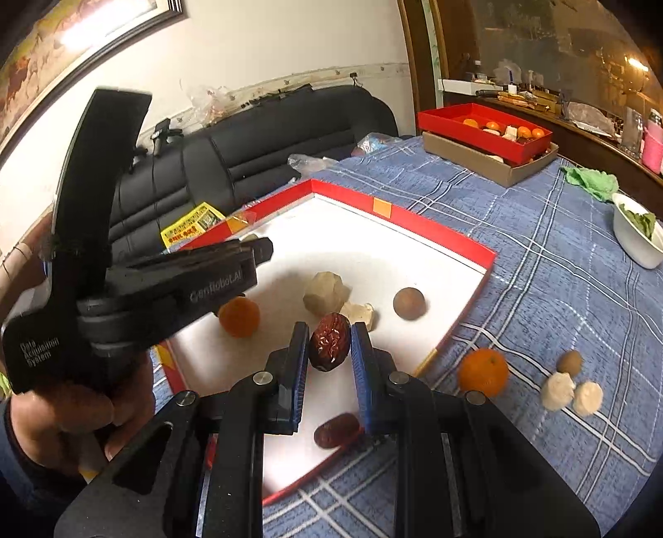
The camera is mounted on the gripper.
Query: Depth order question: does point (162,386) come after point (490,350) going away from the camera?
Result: Yes.
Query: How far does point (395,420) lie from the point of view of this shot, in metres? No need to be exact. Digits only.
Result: 0.06
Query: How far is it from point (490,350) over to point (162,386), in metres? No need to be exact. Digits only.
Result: 0.25
